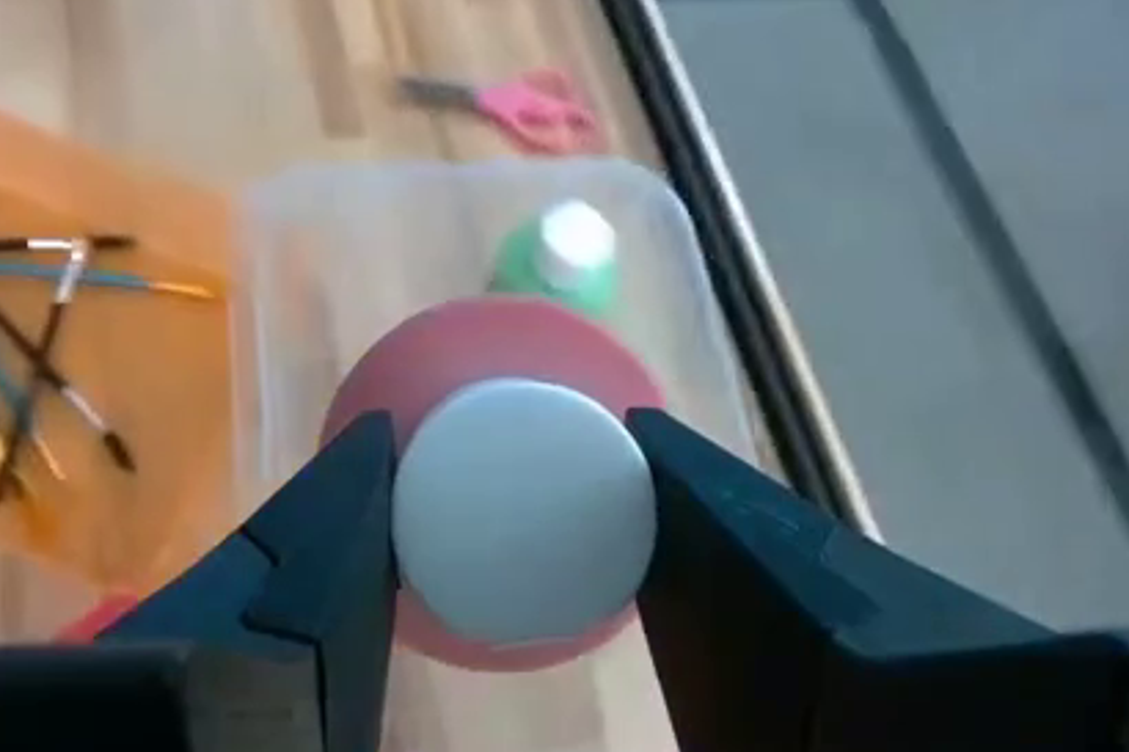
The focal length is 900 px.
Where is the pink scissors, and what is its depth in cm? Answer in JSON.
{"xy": [530, 106], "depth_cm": 57.7}
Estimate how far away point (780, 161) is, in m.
1.692
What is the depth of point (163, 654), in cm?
3.6
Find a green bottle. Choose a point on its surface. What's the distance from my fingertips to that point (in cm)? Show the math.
Where the fingertips would meet: at (529, 460), depth ≈ 10.9 cm
Green bottle: at (560, 249), depth ≈ 34.2 cm
Ahead = object depth - fingertip depth = 34.2 - 10.9 = 23.3 cm
Right of the fingertips ≈ 3.4 cm
Down from the fingertips ≈ -4.1 cm
Straight-line distance = √(ahead² + right² + down²) = √(23.3² + 3.4² + (-4.1)²) = 23.9 cm
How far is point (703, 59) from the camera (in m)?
1.773
